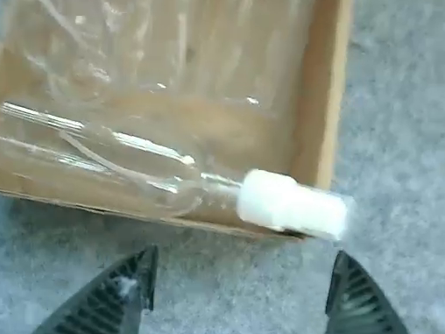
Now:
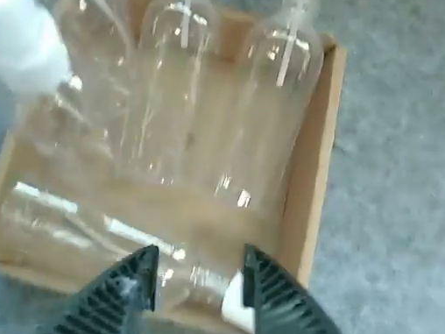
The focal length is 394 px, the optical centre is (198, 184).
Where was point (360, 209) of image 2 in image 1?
[384, 107]
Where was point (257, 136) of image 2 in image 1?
[265, 38]
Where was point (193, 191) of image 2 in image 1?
[198, 101]
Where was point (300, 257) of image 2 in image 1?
[317, 144]
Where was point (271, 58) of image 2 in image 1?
out of view
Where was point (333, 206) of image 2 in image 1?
[353, 106]
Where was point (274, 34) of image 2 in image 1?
out of view
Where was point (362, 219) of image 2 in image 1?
[386, 117]
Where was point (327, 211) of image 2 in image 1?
[346, 112]
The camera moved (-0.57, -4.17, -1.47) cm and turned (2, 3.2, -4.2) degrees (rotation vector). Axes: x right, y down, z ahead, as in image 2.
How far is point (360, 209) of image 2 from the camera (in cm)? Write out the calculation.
Match in image 1: (384, 107)
Lens distortion: small
With the camera's turn undone = (384, 107) rotated by (-2, -3.2, 4.2) degrees = (361, 135)
Disparity in y = 135 - 209 = -74 px
Pixels from centre = 135 - 184 = -49 px
Depth = (focal length · move down - pixels from centre · move ahead) / disparity = (394 · (-4.17) - (-49) · (-1.47)) / (-74) = (-1642.98 - 72.03) / (-74) = -1715.01 / (-74) = 23.2 cm
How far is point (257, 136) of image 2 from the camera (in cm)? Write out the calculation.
Match in image 1: (265, 38)
Lens distortion: small
With the camera's turn undone = (265, 38) rotated by (-2, -3.2, 4.2) degrees = (252, 59)
Disparity in y = 59 - 136 = -77 px
Pixels from centre = 59 - 184 = -125 px
Depth = (focal length · move down - pixels from centre · move ahead) / disparity = (394 · (-4.17) - (-125) · (-1.47)) / (-77) = (-1642.98 - 183.75) / (-77) = -1826.73 / (-77) = 23.7 cm
